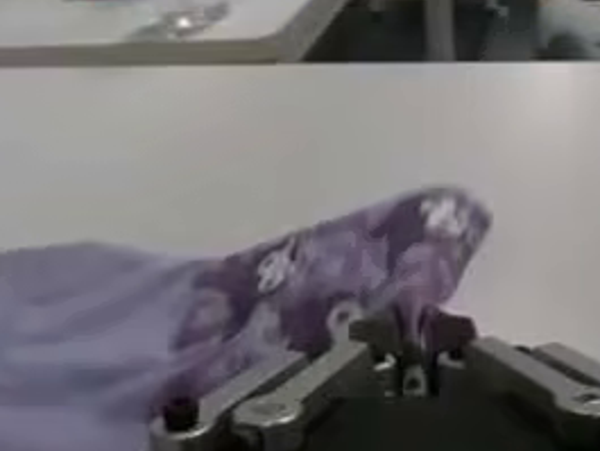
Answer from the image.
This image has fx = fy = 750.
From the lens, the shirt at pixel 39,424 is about 32.8 cm away.
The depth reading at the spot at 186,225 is 44.6 cm.
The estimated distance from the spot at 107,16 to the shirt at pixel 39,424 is 59.4 cm.
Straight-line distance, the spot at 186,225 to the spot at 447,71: 24.3 cm.
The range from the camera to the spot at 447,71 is 56.5 cm.
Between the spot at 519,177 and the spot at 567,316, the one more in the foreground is the spot at 567,316.
